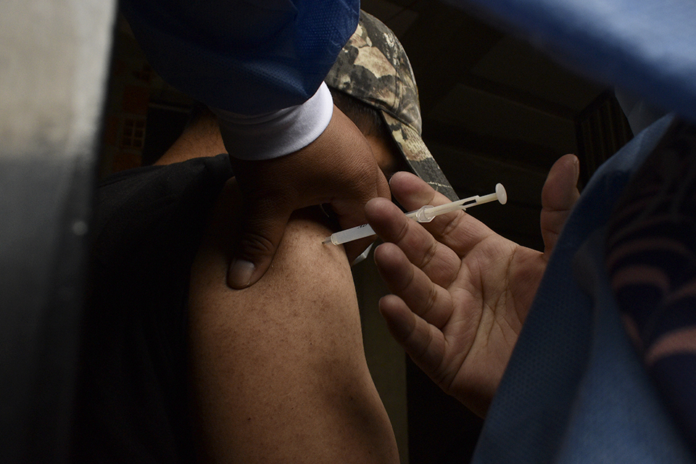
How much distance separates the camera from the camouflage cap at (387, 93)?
53.2 cm
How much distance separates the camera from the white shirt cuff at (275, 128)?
34.9 cm
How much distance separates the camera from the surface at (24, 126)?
12.7 cm
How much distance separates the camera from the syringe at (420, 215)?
36.6 cm
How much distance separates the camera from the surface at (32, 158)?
12.6 cm
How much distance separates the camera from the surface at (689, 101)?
13.3 cm
